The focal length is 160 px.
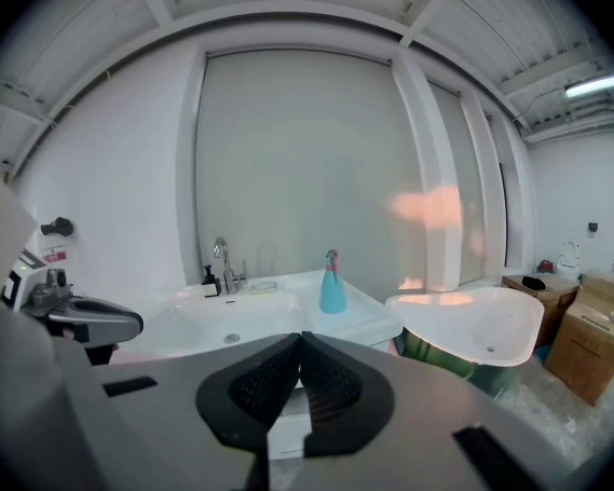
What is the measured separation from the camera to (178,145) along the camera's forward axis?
2.177ft

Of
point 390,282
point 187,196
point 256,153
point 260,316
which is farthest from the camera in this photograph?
point 390,282

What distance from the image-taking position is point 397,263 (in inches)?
40.37

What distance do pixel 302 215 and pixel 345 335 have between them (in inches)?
27.81

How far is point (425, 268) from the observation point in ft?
3.506

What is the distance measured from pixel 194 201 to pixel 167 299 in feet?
1.820

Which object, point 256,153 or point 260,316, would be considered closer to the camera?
point 260,316

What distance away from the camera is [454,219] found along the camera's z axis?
91.8cm

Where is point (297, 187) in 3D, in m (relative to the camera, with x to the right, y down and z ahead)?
(-0.055, -0.335, 0.909)

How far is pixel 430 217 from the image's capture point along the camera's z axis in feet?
3.372

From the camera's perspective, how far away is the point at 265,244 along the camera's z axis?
0.893m

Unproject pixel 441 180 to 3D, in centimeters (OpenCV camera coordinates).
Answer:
(92.1, -45.4, 89.8)

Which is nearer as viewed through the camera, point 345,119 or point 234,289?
point 234,289

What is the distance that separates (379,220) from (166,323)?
1.213 m

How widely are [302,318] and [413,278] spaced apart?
99.1cm

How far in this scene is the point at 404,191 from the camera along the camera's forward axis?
102.0cm

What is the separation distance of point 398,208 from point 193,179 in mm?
1308

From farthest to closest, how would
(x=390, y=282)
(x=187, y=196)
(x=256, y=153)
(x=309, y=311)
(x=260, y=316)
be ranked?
1. (x=390, y=282)
2. (x=256, y=153)
3. (x=187, y=196)
4. (x=260, y=316)
5. (x=309, y=311)

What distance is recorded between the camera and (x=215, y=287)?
635 mm

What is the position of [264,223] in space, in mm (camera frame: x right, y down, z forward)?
(-234, -121, 888)

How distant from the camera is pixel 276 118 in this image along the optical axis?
0.874 metres

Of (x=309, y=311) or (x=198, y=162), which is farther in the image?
(x=198, y=162)

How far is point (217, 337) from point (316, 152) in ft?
3.557
